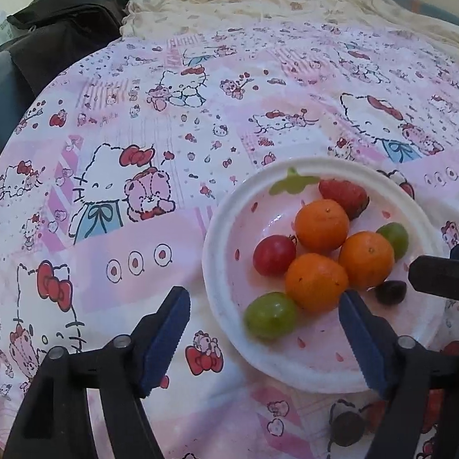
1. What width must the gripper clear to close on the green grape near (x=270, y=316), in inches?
1.4 in
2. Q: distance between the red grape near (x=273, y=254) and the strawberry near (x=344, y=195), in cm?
8.2 cm
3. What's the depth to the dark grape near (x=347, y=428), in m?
0.115 m
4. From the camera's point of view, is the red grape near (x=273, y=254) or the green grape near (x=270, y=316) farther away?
The red grape
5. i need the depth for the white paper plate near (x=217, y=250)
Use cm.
17.5 cm
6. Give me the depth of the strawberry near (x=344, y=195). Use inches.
7.9 in
